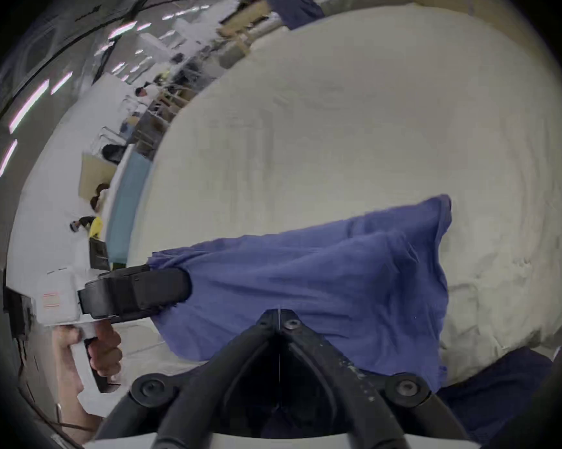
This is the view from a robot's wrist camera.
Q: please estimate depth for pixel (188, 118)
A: about 27.3 inches
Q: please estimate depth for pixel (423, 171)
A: about 6.3 inches
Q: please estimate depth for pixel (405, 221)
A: about 5.7 inches
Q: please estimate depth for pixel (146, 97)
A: about 95.5 inches
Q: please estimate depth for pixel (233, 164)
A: about 13.5 inches
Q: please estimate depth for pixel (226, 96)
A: about 20.4 inches
